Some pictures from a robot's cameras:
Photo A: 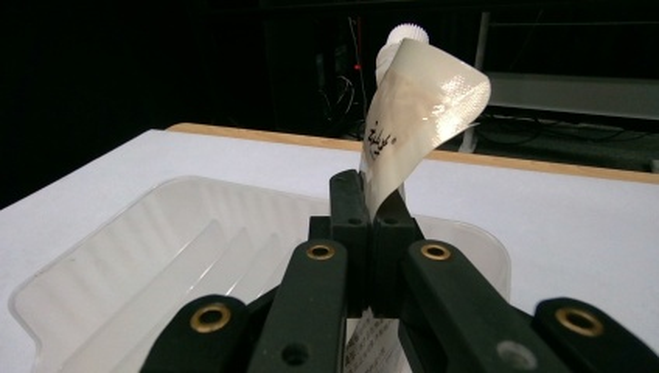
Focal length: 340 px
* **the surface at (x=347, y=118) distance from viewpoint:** 206 centimeters
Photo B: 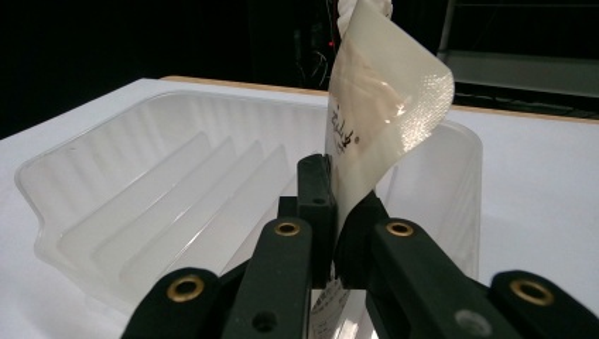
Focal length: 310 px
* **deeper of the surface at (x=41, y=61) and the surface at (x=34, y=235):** the surface at (x=41, y=61)
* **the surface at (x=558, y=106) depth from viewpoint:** 165 centimeters
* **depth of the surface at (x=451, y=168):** 17 centimeters
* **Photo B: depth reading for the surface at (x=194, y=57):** 129 centimeters
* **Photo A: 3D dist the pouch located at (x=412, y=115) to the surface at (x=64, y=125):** 112 centimeters
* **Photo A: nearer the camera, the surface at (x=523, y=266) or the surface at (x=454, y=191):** the surface at (x=523, y=266)
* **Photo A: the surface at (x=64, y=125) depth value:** 91 centimeters
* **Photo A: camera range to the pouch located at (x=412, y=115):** 8 centimeters
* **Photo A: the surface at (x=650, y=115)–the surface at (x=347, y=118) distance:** 141 centimeters
